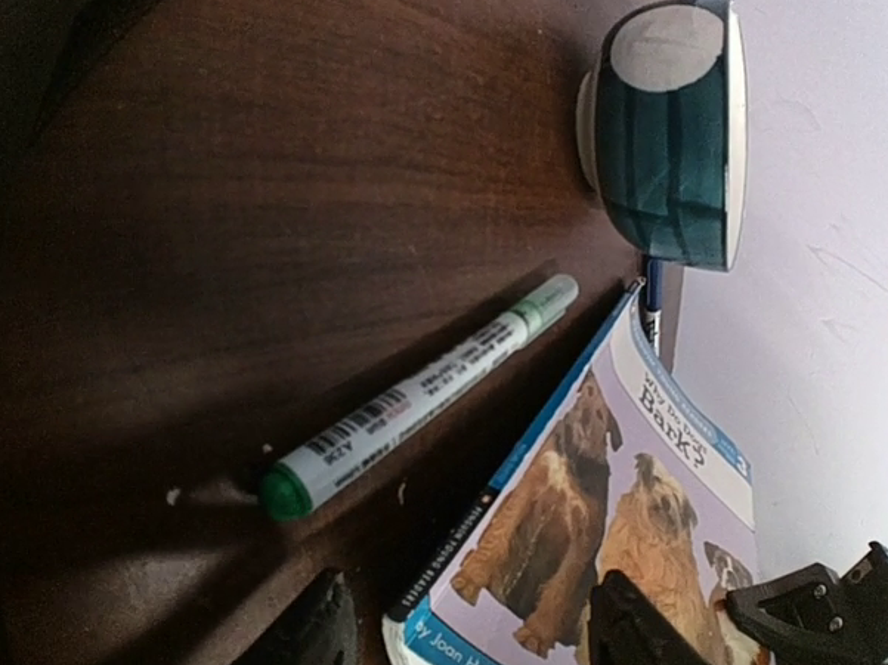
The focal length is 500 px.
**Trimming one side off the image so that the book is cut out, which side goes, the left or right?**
right

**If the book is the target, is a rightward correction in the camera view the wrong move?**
no

